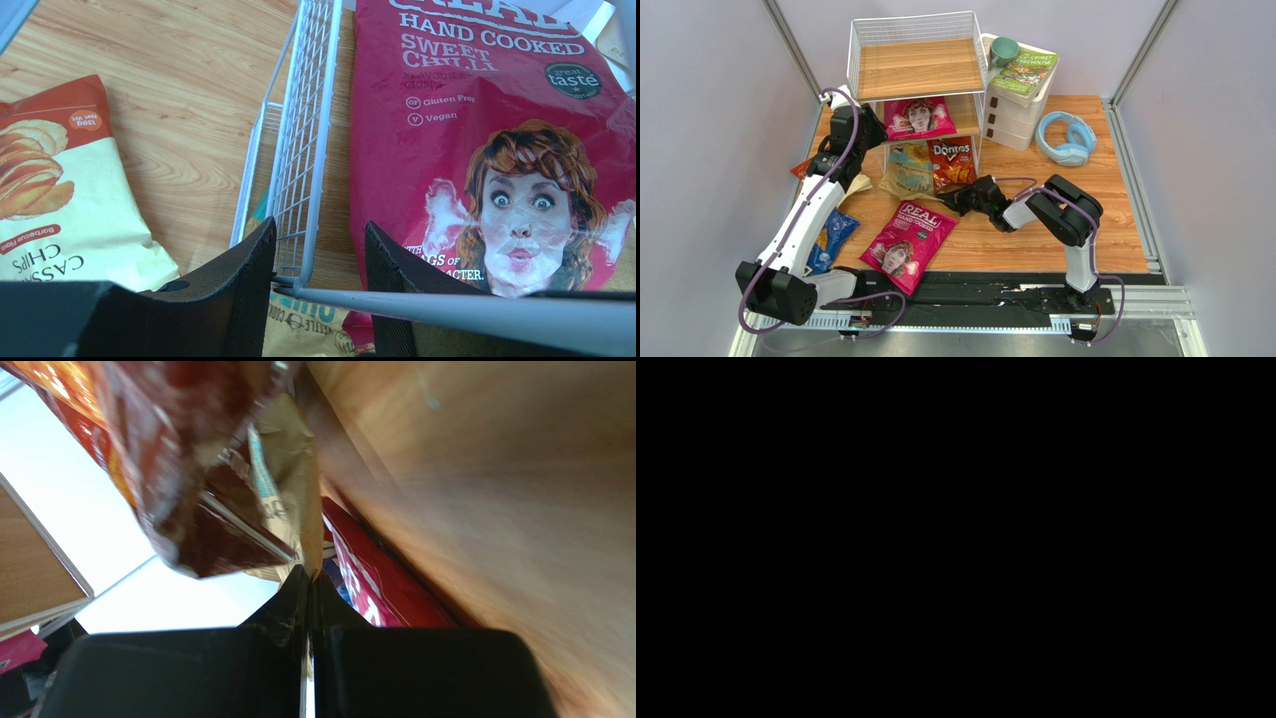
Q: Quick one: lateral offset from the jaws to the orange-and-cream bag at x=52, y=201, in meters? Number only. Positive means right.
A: -0.235
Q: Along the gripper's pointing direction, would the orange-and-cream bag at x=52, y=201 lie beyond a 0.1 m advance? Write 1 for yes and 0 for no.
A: 0
